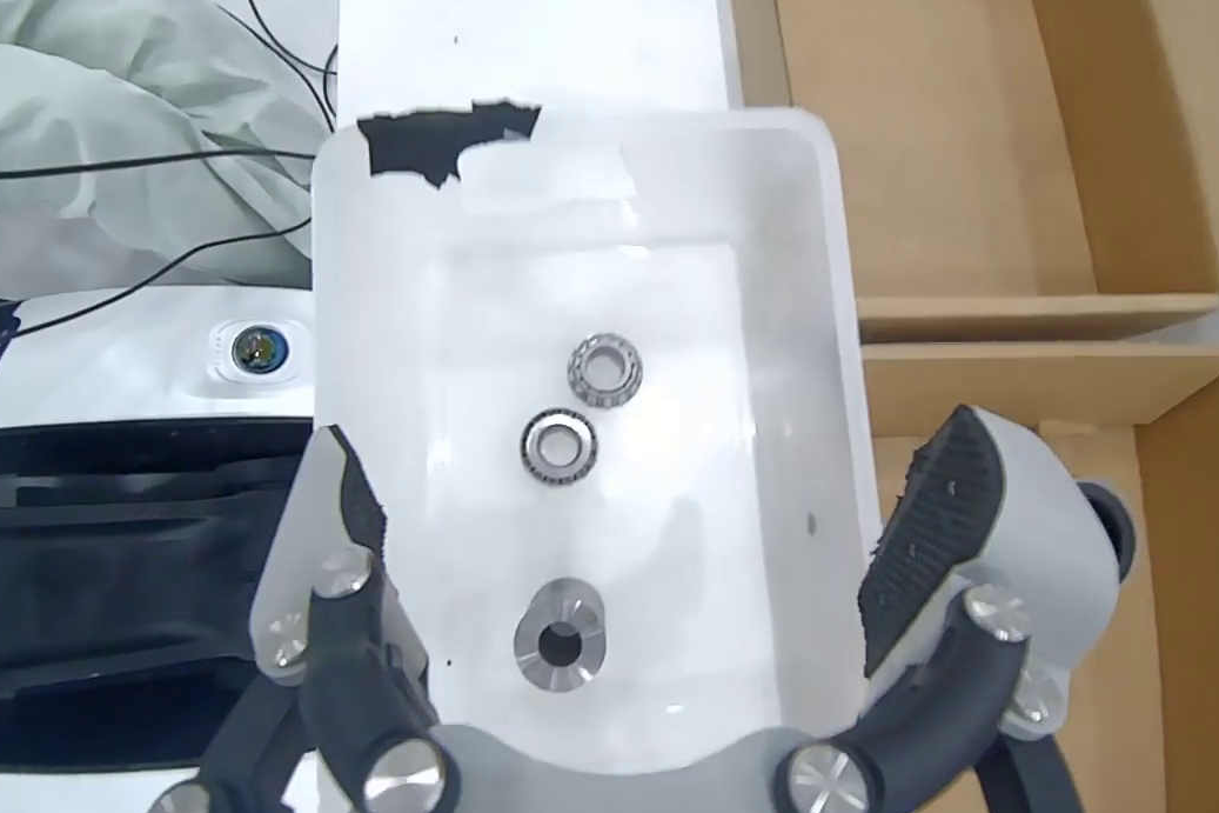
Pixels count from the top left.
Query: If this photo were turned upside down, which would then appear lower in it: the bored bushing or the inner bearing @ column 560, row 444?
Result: the inner bearing
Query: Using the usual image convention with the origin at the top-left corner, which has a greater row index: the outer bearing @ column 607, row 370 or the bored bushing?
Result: the bored bushing
